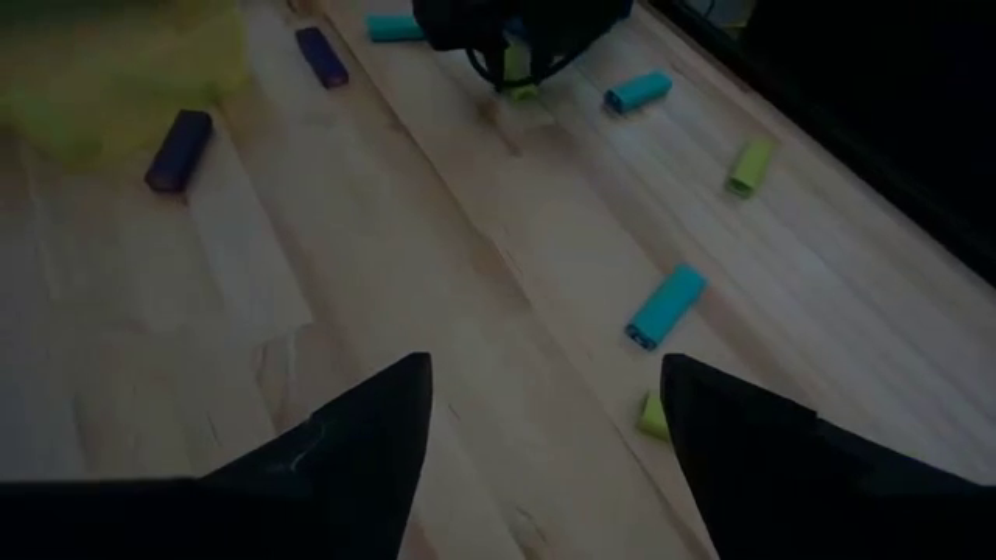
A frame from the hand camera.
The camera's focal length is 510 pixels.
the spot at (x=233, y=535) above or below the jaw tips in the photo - Below.
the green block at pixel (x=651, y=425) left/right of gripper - Right.
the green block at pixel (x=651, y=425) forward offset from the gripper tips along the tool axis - 0.174 metres.
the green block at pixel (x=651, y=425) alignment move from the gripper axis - Right: 0.084 metres; down: 0.143 metres.
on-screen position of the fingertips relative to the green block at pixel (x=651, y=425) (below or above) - Above.
